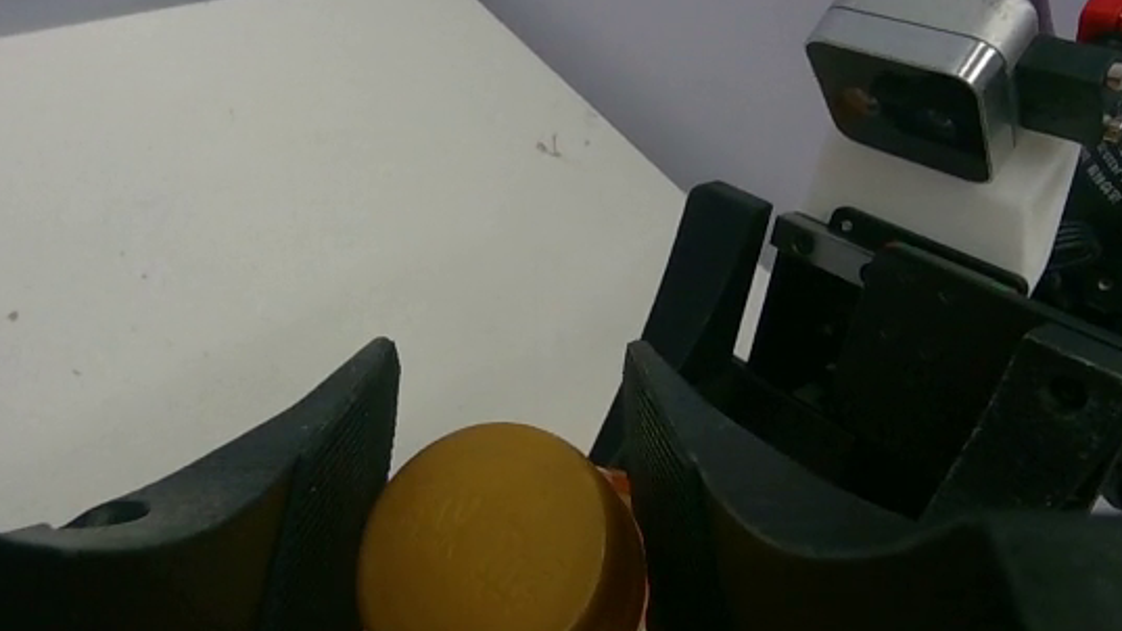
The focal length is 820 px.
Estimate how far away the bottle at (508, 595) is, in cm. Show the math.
Physical size ≈ 3.8 cm
Edge pixels: (361, 607), (644, 585)
Size in the image = √((644 - 361)² + (607 - 585)²) = 284 px
Distance from the camera = focal length × physical size / size in the image = 820 × 3.8 / 284 = 11.0 cm
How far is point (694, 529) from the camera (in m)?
0.09
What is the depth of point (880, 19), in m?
0.17
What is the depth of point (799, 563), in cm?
5.7
